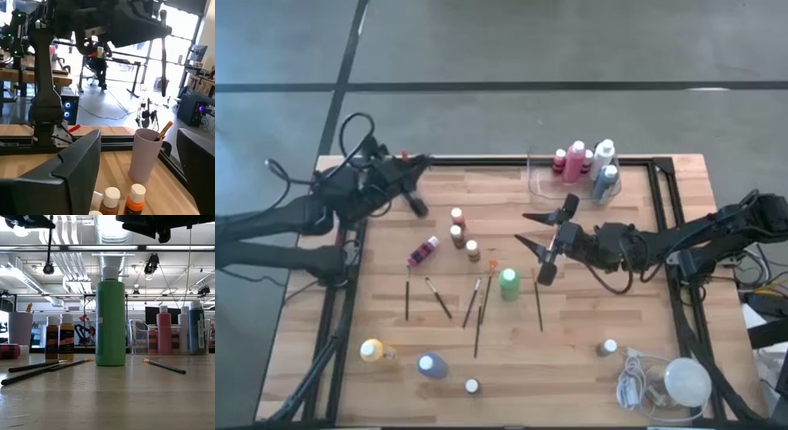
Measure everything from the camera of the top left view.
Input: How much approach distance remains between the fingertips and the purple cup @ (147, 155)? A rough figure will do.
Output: To be level with the purple cup @ (147, 155), the gripper must still advance 33 cm.
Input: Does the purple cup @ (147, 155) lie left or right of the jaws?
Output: In this image, the purple cup @ (147, 155) sits on the gripper's right.
